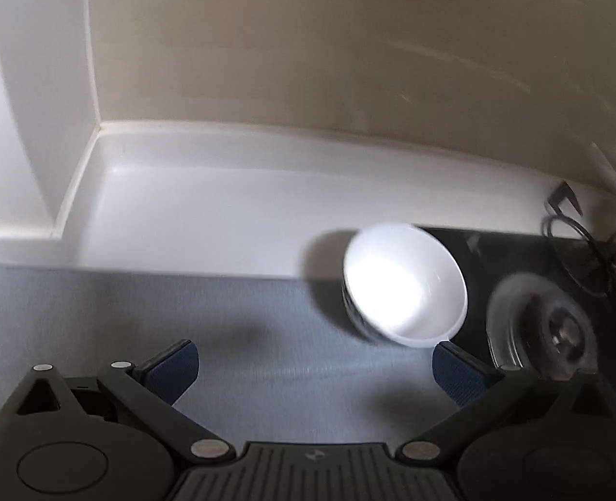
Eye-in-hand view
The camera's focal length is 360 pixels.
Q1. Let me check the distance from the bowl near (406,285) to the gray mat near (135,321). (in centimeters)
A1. 25.0 centimeters

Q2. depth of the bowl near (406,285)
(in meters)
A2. 0.334 meters

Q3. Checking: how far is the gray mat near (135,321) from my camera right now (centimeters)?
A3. 27.6 centimeters

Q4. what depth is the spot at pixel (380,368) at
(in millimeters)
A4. 304 millimeters

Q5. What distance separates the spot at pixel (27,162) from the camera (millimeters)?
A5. 198 millimeters

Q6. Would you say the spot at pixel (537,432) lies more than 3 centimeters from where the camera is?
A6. yes

